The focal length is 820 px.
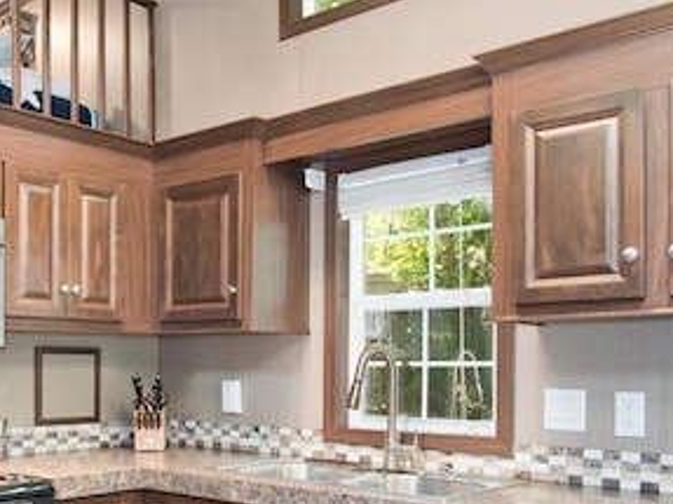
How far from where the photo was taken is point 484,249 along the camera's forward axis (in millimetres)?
2885

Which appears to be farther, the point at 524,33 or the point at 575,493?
the point at 524,33

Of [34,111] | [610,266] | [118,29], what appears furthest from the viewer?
[118,29]

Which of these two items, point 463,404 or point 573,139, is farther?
point 463,404

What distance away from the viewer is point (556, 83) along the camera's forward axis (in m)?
2.30

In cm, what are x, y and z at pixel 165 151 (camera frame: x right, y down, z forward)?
(-71, -41, 338)

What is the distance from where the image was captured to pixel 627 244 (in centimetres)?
212

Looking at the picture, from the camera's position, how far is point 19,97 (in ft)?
9.97

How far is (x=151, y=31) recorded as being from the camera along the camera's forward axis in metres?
3.84

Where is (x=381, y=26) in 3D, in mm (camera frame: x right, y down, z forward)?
(146, -793, 3083)

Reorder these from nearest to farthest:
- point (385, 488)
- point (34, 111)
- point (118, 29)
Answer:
point (385, 488) < point (34, 111) < point (118, 29)

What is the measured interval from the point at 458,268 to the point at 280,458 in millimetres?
999

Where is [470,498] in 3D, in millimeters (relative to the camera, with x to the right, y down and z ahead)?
(349, 649, 2144)

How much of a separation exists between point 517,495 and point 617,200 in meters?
0.81

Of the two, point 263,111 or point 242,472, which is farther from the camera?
point 263,111

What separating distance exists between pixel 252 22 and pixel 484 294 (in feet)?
4.96

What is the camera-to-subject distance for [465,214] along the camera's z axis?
295 centimetres

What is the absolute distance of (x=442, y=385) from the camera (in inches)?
114

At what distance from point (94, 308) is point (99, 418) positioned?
590 millimetres

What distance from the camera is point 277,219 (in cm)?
315

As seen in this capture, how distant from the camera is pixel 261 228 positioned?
3074 millimetres

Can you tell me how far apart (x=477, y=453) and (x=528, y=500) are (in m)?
0.54

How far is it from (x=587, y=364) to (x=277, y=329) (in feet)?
3.69
